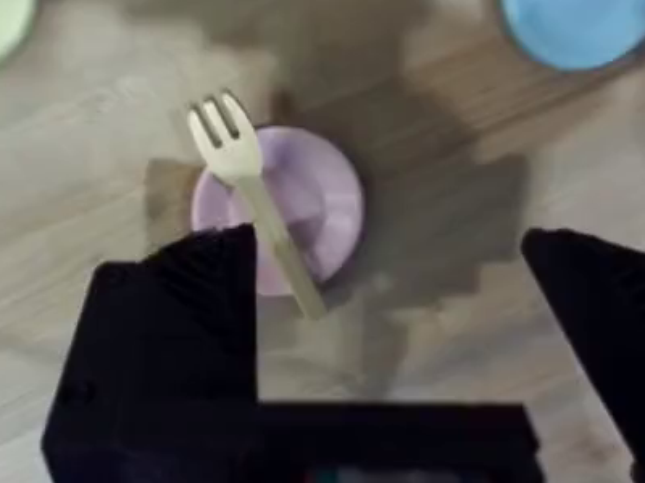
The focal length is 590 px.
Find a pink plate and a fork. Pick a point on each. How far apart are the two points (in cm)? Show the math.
Pink plate: at (287, 208), depth ≈ 27.2 cm
Fork: at (252, 195), depth ≈ 25.8 cm
Difference in the image plane ≈ 1.7 cm
Depth difference = 27.2 - 25.8 = 1.4 cm
Straight-line distance = √(difference in the image plane² + depth difference²) = √(1.7² + 1.4²) = 2.2 cm
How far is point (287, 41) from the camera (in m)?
0.26
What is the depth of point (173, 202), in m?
0.27
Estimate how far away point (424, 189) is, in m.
0.29
